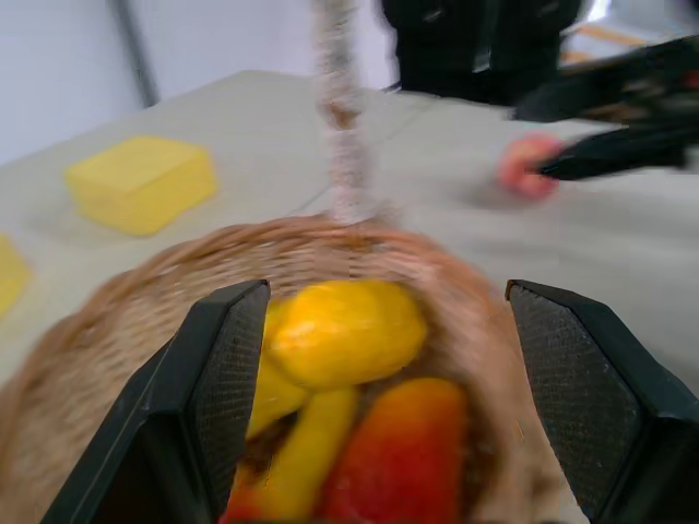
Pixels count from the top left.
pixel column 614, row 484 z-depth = 6.5 centimetres.
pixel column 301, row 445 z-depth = 18.5 centimetres.
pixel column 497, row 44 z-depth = 82.2 centimetres.
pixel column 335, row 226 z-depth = 21.8 centimetres.
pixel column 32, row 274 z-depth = 35.7 centimetres.
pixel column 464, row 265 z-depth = 19.0 centimetres.
